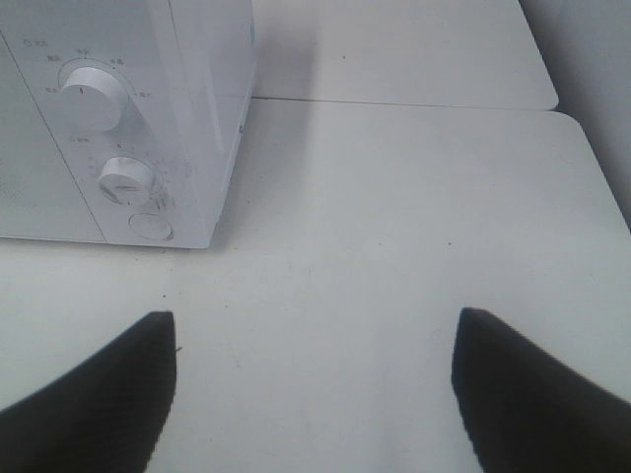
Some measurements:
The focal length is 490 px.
Question: Which way is the microwave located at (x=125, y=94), left or right of the gripper jaws? Answer in a sentence.
Answer: To reach the microwave, the hand has to go left.

Question: How far is the microwave from me, looking through this camera? Answer in a sentence.
Answer: The estimated depth of the microwave from the camera is 315 mm.

Question: Looking at this wrist-camera photo, should the end effector go up or down to be pointed right at the microwave? Answer in a sentence.
Answer: To point straight at the microwave, the robot's hand shifts in its camera picture up.

